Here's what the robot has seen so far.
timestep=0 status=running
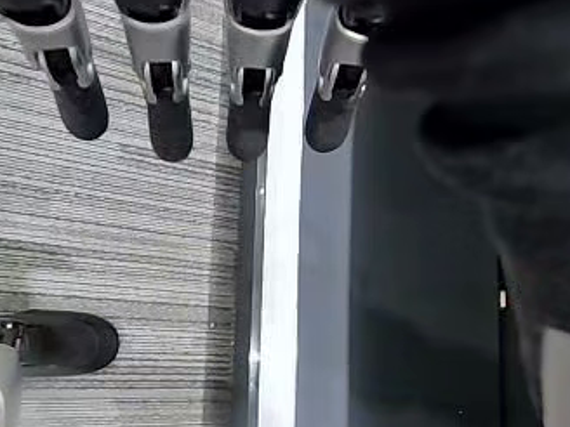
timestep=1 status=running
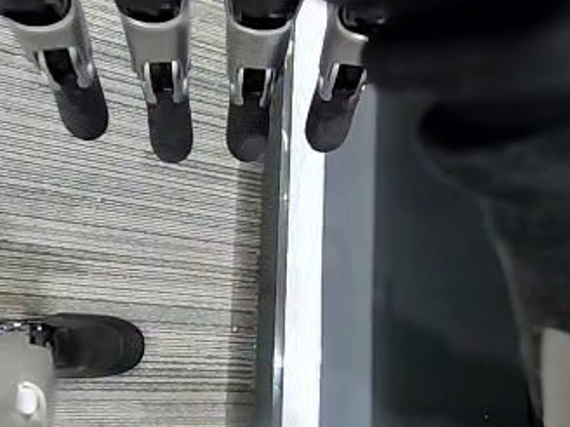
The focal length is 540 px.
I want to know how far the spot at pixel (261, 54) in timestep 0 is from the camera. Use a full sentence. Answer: The spot at pixel (261, 54) in timestep 0 is at a depth of 14.9 cm.
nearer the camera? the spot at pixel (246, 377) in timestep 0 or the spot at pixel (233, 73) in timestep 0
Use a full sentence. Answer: For the spot at pixel (246, 377) in timestep 0 versus the spot at pixel (233, 73) in timestep 0, closer to the camera is the spot at pixel (233, 73) in timestep 0.
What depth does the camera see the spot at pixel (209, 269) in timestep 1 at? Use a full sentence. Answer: The spot at pixel (209, 269) in timestep 1 appears at a camera distance of 61.5 cm.
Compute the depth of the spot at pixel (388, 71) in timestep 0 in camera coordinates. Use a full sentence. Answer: The picture puts the spot at pixel (388, 71) in timestep 0 at a depth of 6.7 cm.
